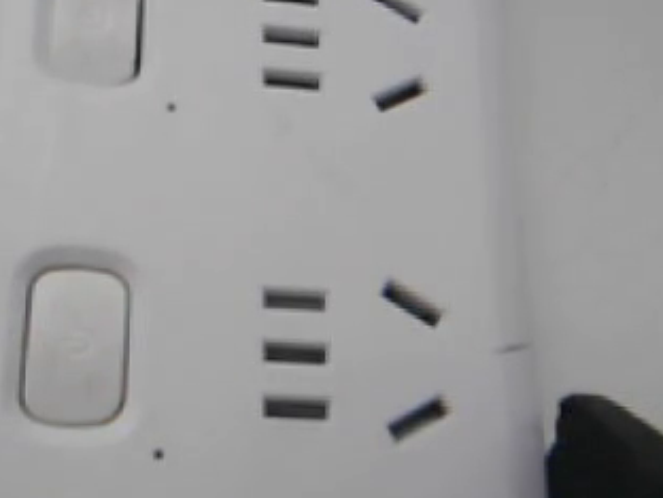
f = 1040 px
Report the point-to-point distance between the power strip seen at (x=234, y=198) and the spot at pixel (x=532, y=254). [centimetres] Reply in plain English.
Straight-line distance, the power strip seen at (x=234, y=198) to the spot at pixel (x=532, y=254): 5.8 centimeters.
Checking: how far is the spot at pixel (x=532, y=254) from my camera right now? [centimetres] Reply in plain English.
Along the camera's viewing axis, the spot at pixel (x=532, y=254) is 16.4 centimeters out.
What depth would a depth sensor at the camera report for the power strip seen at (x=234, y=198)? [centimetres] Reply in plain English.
From where the picture was taken, the power strip seen at (x=234, y=198) is about 12.4 centimeters away.
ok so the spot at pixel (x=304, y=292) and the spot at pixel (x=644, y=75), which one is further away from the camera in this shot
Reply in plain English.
In this photo, of the spot at pixel (x=304, y=292) and the spot at pixel (x=644, y=75), the more distant one is the spot at pixel (x=644, y=75).
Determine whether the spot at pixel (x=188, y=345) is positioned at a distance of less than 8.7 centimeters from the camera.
no
